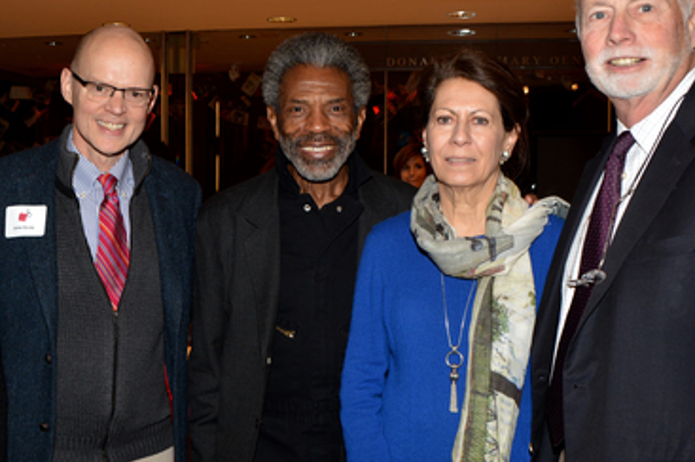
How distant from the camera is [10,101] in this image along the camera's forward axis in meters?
10.2

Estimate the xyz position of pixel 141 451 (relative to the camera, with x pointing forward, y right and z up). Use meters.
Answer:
(2.13, -0.59, -0.63)

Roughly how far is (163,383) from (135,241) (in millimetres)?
430

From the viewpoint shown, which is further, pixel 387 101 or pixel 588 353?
pixel 387 101

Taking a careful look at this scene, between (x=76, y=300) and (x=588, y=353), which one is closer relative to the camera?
(x=588, y=353)

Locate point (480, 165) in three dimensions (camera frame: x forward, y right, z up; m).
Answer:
(1.92, 0.32, 0.16)

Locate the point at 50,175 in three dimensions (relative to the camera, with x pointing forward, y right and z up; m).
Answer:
(2.14, -0.87, 0.16)

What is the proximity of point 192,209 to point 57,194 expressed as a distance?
0.44 m

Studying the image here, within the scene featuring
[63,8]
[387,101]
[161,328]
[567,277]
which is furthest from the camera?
[387,101]

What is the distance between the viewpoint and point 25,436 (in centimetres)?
196

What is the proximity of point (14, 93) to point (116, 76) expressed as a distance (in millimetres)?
9117

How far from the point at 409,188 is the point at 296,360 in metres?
0.65

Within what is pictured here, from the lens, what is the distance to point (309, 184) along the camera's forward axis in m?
2.38

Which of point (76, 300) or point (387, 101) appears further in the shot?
point (387, 101)

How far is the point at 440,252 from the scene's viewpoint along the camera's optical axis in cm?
184

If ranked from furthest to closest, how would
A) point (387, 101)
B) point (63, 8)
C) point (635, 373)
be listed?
point (387, 101), point (63, 8), point (635, 373)

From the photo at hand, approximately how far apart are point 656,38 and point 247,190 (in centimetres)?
120

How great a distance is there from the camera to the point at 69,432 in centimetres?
205

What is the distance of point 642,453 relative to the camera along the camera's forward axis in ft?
4.91

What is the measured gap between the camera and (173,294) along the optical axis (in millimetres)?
2198

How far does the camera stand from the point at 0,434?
190 cm

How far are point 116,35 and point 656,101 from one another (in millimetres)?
1459

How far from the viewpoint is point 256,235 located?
88.1 inches
